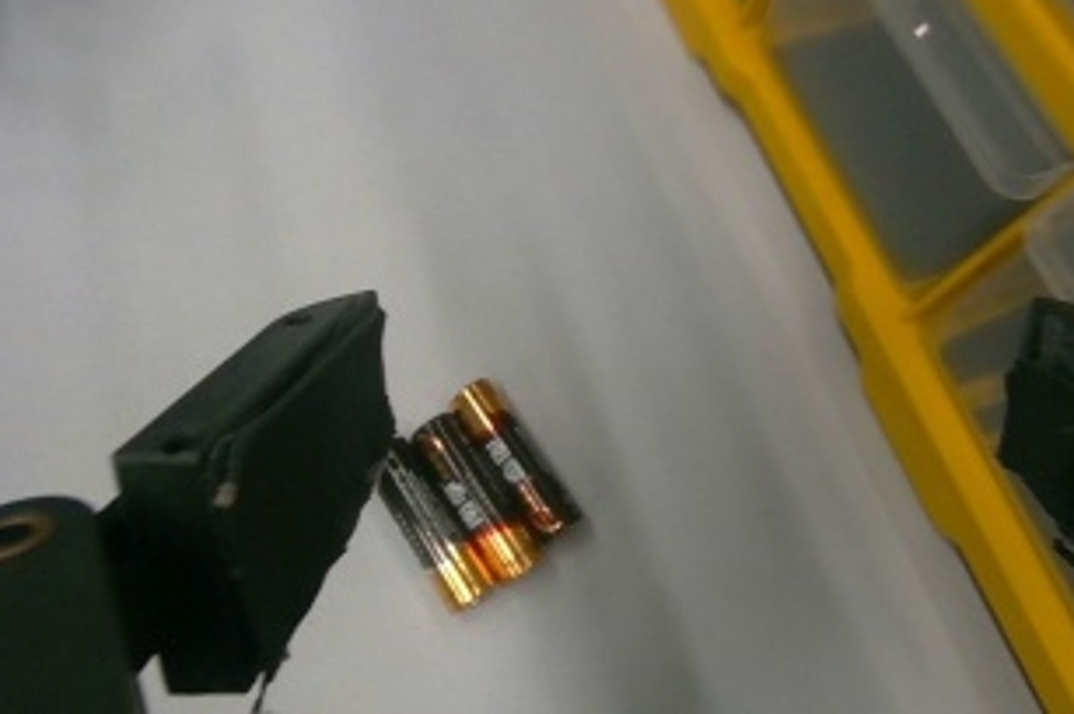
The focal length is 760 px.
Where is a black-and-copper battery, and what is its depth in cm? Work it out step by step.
Pixel: (488, 418)
Opposite edges: (467, 386), (562, 529)
Size in the image = √((562 - 467)² + (529 - 386)²) = 172 px
Physical size ≈ 4.8 cm
Distance = focal length · physical size / size in the image = 760 · 4.8 / 172 = 21.2 cm
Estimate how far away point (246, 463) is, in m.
0.064
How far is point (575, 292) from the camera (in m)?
0.251
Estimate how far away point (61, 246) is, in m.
0.231
